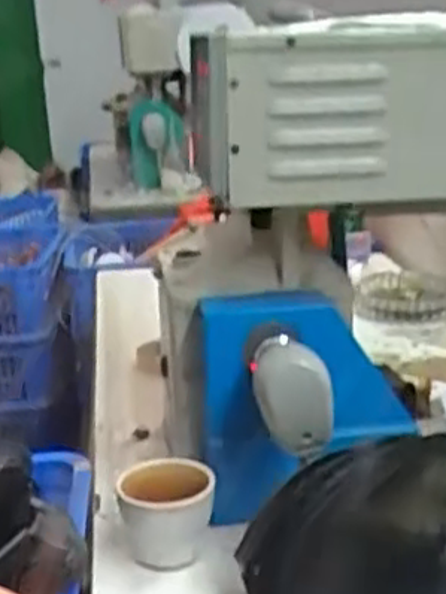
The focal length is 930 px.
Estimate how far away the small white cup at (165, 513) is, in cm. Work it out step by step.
Endpoints: (165, 458), (165, 570)
Physical size: about 9.5 cm
Size in pixels = 570 - 458 = 112 px
Depth = focal length * physical size / size in pixels = 930 * 9.5 / 112 = 78.9 cm
